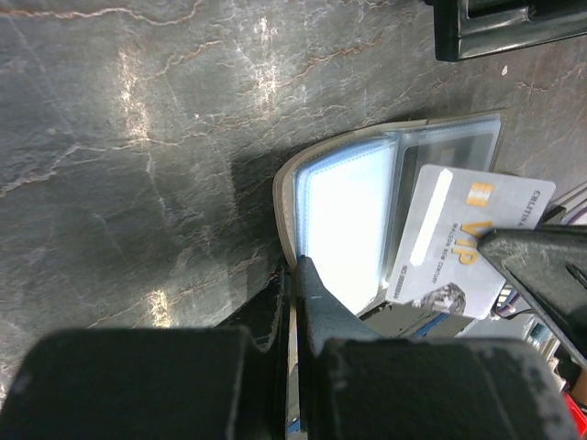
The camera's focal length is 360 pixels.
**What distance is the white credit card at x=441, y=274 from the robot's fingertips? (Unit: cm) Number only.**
8.2

